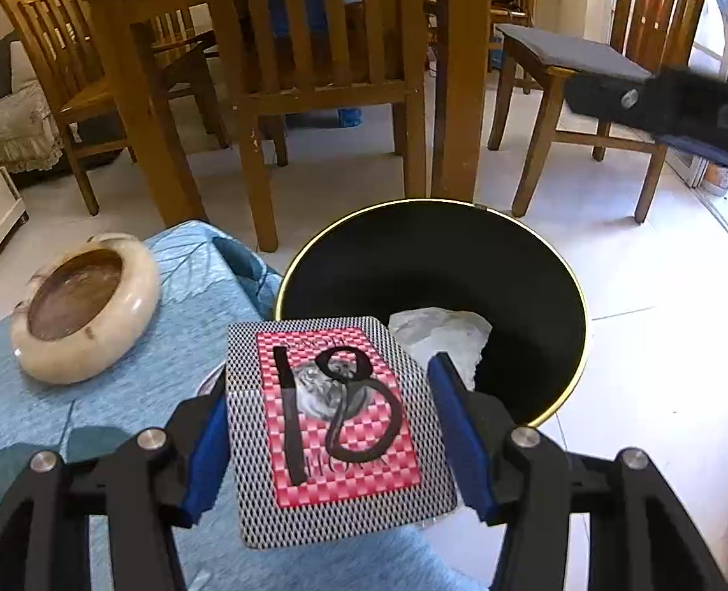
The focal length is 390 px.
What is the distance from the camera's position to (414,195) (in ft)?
2.850

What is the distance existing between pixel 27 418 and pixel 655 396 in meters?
0.974

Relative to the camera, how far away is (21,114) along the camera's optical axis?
105.9 centimetres

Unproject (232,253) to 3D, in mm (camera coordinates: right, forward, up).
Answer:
(-132, 377, 41)

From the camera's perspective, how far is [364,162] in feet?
4.001

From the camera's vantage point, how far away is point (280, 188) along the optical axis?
1.149 metres

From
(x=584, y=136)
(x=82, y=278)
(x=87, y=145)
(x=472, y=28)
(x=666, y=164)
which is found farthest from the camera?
(x=666, y=164)

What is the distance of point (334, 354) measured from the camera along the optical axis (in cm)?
11.5

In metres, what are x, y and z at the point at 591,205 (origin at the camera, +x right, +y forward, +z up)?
(0.705, 1.040, 0.261)

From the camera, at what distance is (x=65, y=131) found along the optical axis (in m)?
0.891

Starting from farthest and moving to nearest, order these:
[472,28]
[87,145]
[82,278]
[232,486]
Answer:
[87,145] → [472,28] → [82,278] → [232,486]

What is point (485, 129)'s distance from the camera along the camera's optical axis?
134.6 centimetres

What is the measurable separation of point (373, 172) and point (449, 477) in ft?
3.817

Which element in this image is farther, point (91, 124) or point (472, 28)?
point (91, 124)

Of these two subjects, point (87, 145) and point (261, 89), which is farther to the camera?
point (87, 145)

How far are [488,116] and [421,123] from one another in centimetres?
84.7

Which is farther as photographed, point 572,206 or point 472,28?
point 572,206

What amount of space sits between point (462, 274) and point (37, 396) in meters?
0.409

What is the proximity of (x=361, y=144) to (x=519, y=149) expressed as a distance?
572mm

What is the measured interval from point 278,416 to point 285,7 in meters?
0.733

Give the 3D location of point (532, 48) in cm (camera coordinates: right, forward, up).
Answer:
(40.3, 71.4, 55.8)

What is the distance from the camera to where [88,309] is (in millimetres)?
243

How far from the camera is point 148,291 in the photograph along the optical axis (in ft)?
0.784
